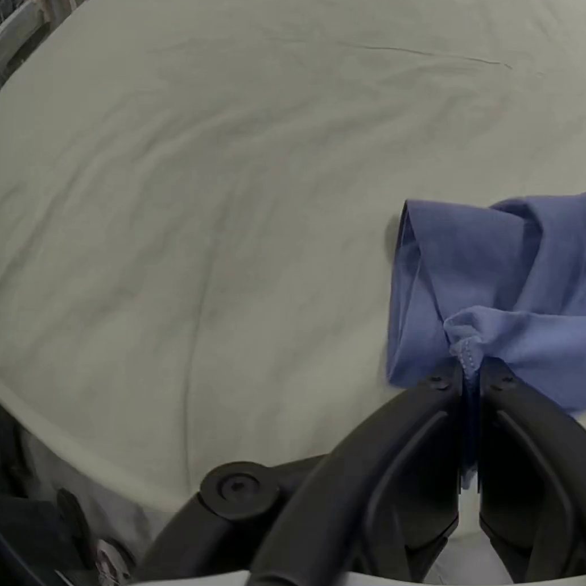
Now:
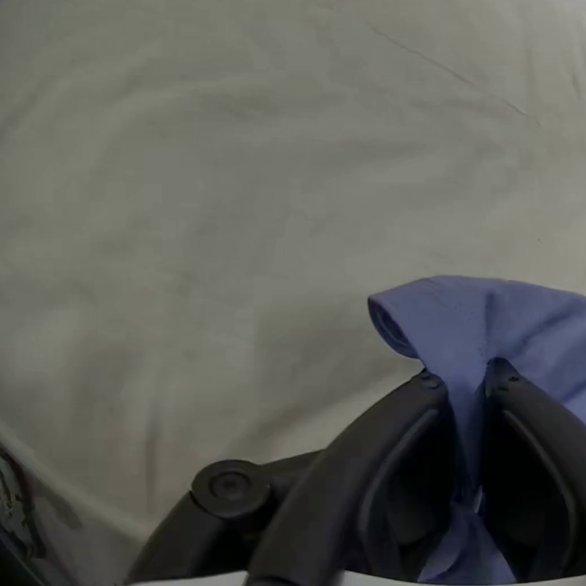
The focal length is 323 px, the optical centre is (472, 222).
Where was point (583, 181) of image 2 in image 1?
[571, 102]
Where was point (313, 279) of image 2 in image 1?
[320, 229]
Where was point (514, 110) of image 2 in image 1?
[481, 63]
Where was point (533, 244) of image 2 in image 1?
[529, 161]
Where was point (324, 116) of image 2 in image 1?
[309, 113]
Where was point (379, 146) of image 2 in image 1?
[359, 120]
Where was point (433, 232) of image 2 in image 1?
[422, 170]
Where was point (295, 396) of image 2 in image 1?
[315, 330]
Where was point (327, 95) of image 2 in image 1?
[308, 98]
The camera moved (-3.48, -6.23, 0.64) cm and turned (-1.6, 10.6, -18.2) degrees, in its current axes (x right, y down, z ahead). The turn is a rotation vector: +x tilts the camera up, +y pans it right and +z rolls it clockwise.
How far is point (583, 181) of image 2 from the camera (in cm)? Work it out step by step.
Match in image 1: (571, 102)
Lens distortion: too large to triangulate
Estimated depth ≈ 32.4 cm
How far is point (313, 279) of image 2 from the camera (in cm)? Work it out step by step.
Match in image 1: (320, 229)
Lens distortion: too large to triangulate
Estimated depth ≈ 15.1 cm
